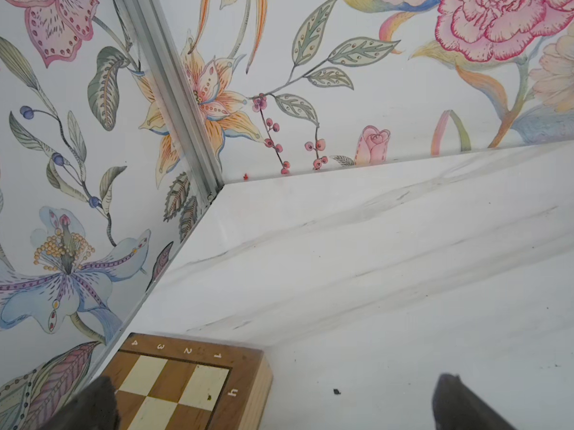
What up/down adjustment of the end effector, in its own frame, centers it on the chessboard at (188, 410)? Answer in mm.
103 down
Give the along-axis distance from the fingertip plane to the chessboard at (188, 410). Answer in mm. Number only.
63
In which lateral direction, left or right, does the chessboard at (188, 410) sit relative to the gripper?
left
